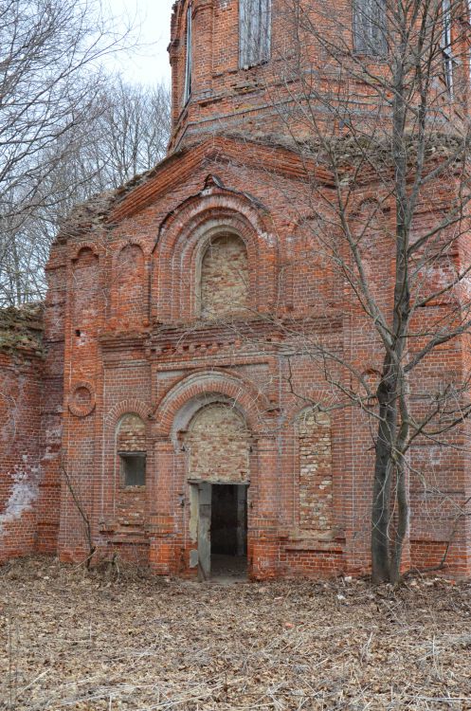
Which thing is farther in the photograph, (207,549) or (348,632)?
(207,549)

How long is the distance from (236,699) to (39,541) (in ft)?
30.1

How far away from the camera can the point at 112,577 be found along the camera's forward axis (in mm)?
12047

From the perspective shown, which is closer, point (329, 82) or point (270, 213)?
point (329, 82)

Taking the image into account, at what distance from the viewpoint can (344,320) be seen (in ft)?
37.7

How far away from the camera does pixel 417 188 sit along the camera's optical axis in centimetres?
956

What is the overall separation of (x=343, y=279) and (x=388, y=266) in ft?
2.37

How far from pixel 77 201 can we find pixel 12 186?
971 centimetres

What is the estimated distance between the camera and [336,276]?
38.3 feet

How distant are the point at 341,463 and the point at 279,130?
21.2ft

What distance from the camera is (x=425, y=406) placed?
422 inches

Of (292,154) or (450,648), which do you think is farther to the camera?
(292,154)

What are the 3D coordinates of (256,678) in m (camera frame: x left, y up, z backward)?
(-0.19, -2.93, -6.59)

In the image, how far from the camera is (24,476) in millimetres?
14453

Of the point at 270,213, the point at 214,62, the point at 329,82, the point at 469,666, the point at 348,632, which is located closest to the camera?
the point at 469,666

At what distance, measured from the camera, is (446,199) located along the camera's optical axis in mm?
10922

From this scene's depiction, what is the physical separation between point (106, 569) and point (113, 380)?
337cm

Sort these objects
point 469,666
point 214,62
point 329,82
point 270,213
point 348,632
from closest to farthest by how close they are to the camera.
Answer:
point 469,666
point 348,632
point 329,82
point 270,213
point 214,62

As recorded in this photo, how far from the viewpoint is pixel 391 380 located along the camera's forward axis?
962cm

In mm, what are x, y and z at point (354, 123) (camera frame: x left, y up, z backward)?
(-2206, 4281, -13430)

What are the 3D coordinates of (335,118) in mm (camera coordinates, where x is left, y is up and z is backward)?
(-1329, 3141, -9617)

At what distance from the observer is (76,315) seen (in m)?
14.1

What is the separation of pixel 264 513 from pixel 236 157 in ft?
20.2
